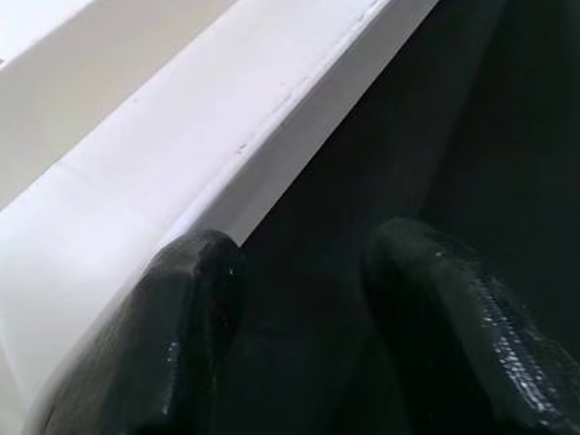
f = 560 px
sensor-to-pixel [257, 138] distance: 11.2 centimeters
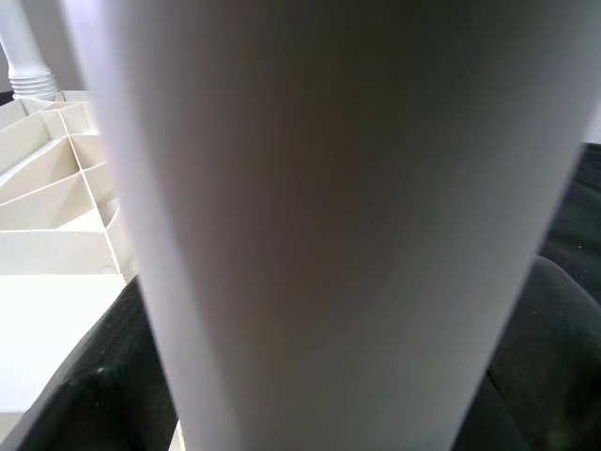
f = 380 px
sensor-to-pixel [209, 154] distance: 4.9 centimeters
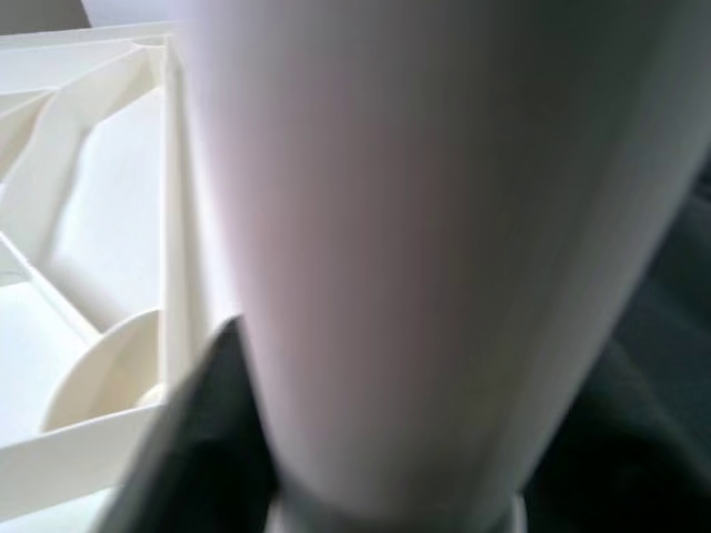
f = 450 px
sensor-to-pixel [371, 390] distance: 6.2 centimeters
